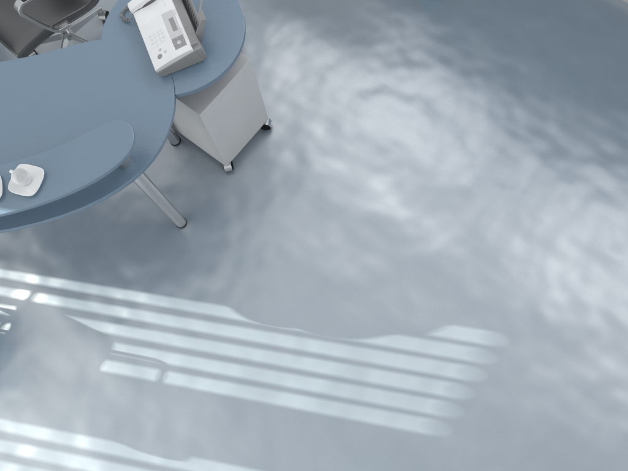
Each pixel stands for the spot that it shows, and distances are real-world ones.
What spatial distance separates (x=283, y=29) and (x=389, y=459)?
239 centimetres

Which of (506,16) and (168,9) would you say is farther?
(506,16)

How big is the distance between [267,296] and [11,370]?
1314 mm

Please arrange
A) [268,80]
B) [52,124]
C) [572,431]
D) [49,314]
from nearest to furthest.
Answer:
[52,124] < [572,431] < [49,314] < [268,80]

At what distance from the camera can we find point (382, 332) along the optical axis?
2629 millimetres

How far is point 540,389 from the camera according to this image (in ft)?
8.22

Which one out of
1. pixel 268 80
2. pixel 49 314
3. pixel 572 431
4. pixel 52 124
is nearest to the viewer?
pixel 52 124

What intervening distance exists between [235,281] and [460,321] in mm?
1127

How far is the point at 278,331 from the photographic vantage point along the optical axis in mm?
2662

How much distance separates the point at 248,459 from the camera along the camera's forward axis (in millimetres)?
2496

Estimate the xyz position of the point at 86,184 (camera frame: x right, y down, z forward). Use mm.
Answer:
(-824, -183, 1972)

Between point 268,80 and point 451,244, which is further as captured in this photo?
point 268,80

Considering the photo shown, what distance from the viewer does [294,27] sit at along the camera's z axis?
10.5 ft

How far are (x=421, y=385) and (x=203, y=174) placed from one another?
5.11 feet

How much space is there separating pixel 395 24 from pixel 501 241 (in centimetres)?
141

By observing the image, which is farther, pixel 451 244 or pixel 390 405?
pixel 451 244

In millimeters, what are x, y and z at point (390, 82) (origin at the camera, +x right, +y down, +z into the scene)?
(430, -855, 3039)

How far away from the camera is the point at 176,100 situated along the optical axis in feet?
7.91

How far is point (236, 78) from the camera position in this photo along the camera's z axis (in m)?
2.43

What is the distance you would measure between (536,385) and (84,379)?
215cm

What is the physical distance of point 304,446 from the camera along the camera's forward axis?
2.50 metres

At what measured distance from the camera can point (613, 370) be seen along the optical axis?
2509 millimetres

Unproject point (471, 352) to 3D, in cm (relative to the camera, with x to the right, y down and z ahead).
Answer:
(75, 55, 257)
